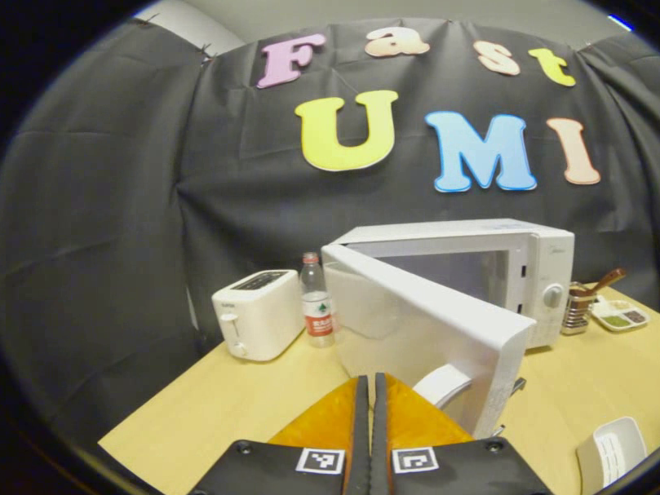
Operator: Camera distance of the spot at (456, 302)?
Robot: 0.143 meters.
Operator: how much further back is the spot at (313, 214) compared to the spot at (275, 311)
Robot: 0.250 meters.
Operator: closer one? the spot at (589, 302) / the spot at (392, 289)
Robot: The spot at (392, 289).
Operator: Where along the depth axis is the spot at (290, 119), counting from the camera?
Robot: 0.807 meters.
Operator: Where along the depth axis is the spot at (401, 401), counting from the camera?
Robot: 0.105 meters.
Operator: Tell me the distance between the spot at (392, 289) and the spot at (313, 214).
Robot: 0.635 meters.
